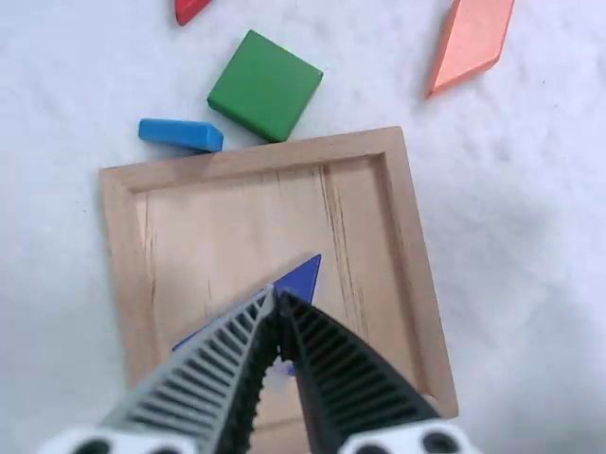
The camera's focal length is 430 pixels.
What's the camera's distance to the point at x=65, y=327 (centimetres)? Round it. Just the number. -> 17
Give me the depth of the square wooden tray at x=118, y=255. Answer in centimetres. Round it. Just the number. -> 16
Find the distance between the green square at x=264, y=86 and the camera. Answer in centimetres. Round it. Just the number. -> 17
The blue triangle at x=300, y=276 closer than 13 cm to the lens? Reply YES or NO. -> NO
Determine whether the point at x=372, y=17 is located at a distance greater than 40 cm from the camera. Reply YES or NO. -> NO
